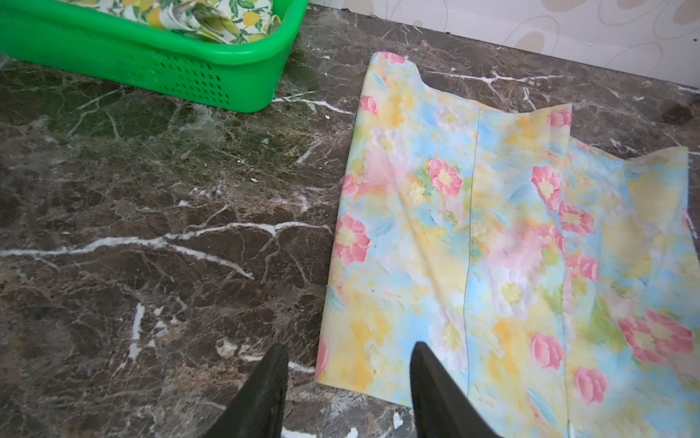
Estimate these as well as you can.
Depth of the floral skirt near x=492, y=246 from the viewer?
approximately 263 millimetres
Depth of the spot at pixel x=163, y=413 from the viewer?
approximately 180 millimetres
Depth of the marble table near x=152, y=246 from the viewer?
approximately 222 millimetres
